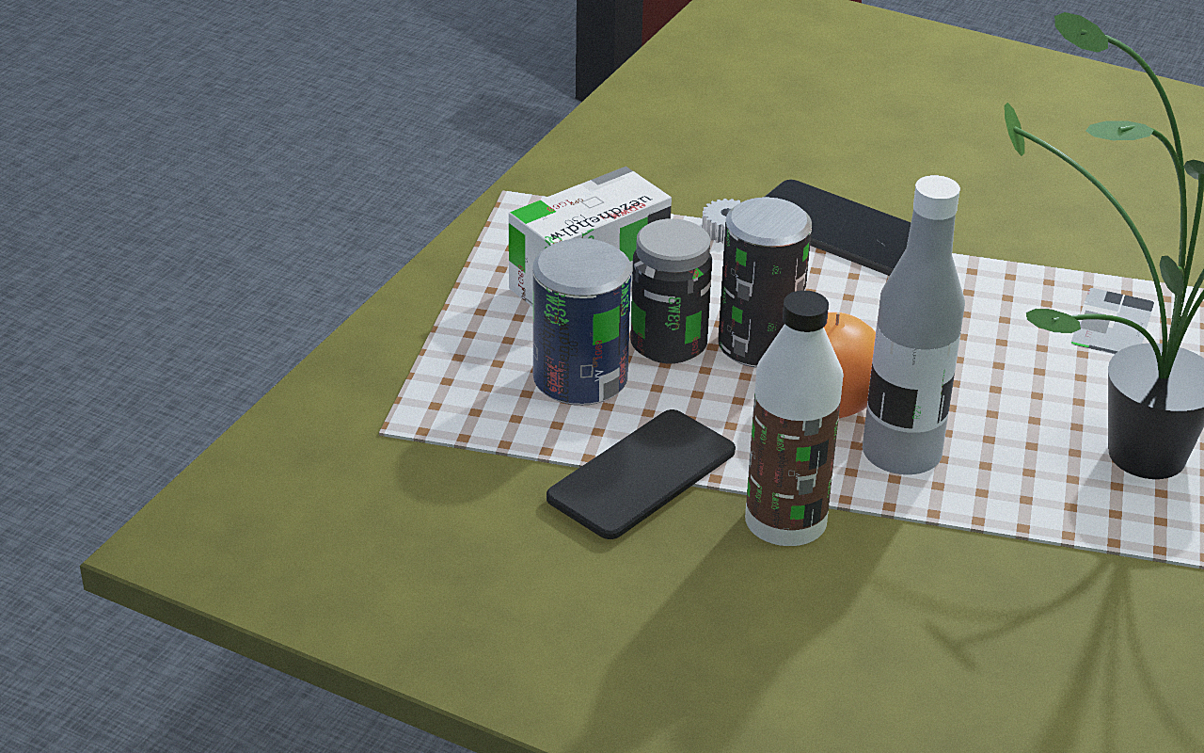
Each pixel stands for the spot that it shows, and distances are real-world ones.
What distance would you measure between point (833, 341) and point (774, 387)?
162mm

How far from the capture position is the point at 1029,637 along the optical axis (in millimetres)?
1399

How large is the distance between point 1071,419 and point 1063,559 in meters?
0.161

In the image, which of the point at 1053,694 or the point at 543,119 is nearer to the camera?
the point at 1053,694

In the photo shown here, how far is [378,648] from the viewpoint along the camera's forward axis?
1.380 meters

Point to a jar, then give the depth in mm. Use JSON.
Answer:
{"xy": [671, 291], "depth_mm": 1584}

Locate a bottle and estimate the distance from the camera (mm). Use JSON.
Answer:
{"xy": [794, 426], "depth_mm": 1399}

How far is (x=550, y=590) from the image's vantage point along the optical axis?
1.428 metres

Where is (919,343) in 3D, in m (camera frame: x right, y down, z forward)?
(0.224, -0.024, 1.457)

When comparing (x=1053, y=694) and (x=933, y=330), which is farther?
(x=933, y=330)

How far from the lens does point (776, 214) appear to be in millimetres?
1585

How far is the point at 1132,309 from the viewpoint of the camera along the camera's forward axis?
1.703m

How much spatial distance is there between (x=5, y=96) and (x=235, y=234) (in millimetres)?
605

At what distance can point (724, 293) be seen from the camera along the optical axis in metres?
1.610

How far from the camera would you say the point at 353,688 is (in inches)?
53.82

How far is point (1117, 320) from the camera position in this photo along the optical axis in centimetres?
145.7

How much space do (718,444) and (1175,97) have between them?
72.6 cm

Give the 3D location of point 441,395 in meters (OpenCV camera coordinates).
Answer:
(-0.124, 0.015, 1.596)

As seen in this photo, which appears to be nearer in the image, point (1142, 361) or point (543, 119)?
point (1142, 361)
